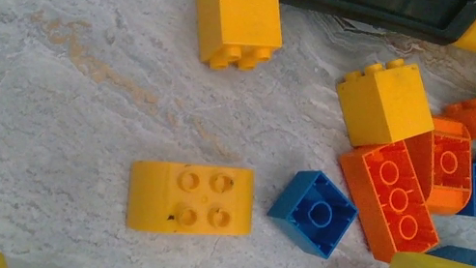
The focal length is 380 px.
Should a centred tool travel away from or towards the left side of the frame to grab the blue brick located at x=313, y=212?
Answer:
away from
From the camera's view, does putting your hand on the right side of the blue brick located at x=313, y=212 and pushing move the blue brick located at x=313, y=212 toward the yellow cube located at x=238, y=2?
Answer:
yes
